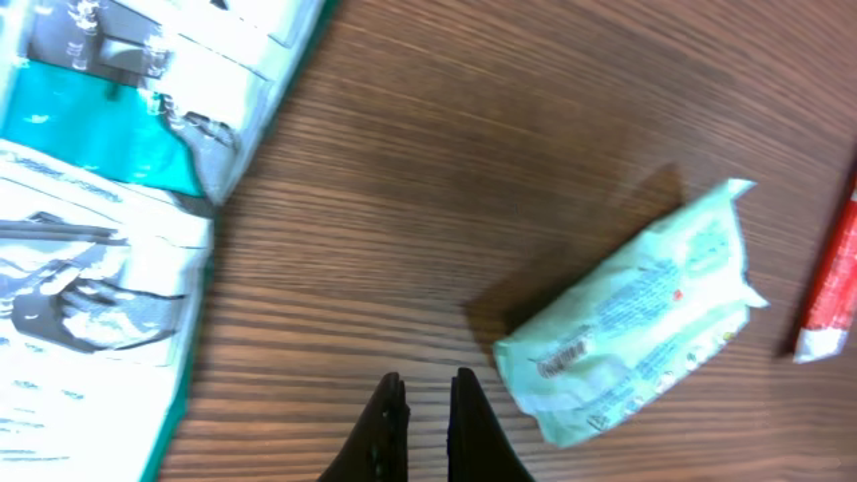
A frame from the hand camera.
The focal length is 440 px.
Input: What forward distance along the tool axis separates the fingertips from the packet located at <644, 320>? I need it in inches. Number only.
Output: 3
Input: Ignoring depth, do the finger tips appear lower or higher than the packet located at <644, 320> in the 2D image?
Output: lower
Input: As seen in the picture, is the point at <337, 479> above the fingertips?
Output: no
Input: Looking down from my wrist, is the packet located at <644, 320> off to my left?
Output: no
